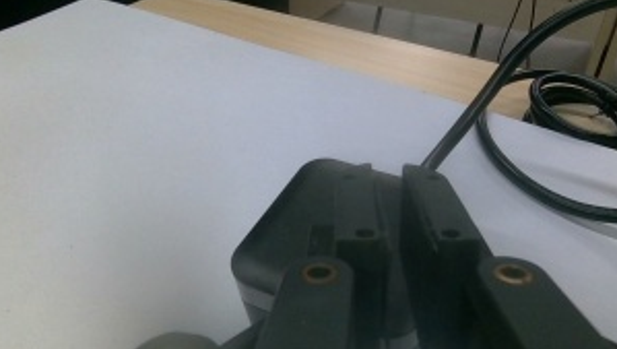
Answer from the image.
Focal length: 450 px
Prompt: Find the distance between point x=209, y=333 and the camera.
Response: 0.182 meters

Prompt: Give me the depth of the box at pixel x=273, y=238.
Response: 0.141 meters

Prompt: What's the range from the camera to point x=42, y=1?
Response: 0.711 meters

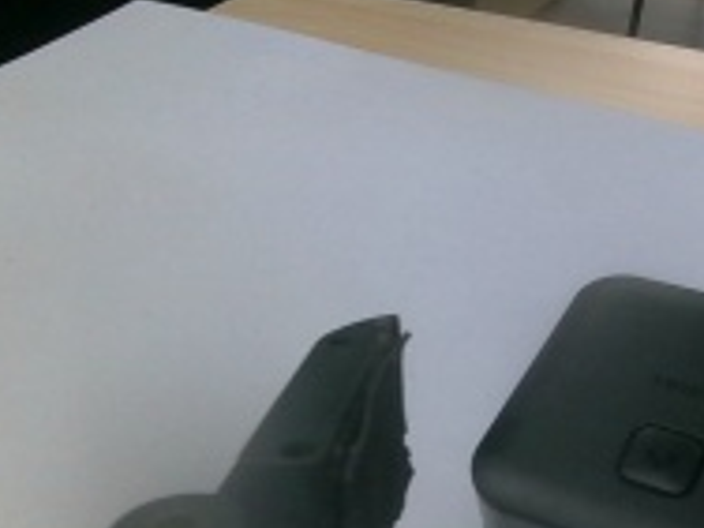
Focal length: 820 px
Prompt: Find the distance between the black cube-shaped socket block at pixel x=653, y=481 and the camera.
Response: 0.116 meters

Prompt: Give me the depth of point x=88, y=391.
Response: 0.258 meters

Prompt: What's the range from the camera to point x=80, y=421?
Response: 0.249 meters

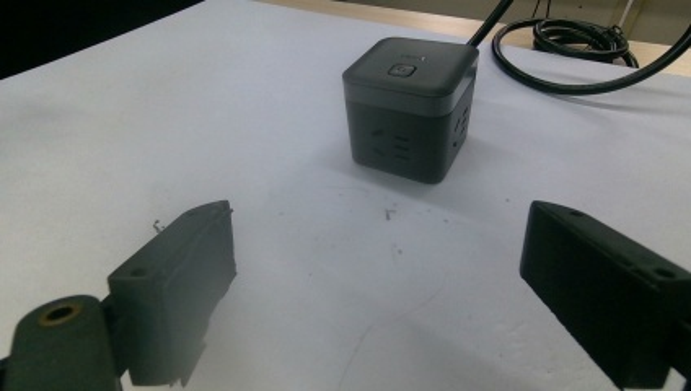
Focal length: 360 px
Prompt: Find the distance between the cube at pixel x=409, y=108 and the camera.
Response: 0.172 meters

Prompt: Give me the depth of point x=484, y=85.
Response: 0.269 meters

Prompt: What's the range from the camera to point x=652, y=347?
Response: 0.062 meters

